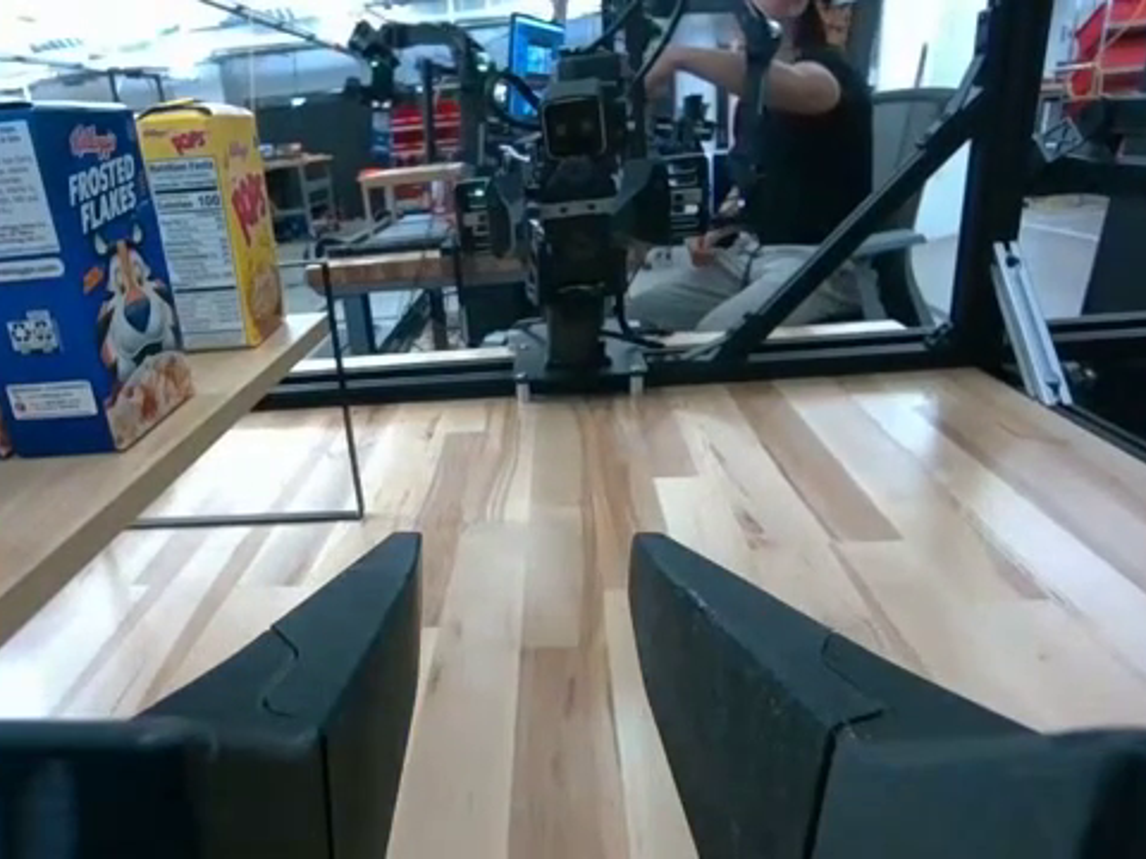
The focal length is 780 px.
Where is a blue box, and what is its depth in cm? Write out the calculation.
Pixel: (39, 177)
Edges: (20, 103), (100, 449)
Apparent span = sqrt((100 - 20)^2 + (449 - 103)^2) = 355 px
Real span ≈ 11.8 cm
Depth = focal length * real span / apparent span = 780 * 11.8 / 355 = 25.9 cm
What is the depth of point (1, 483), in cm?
26.8
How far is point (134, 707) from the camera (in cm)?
37.9
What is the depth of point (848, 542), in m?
0.451
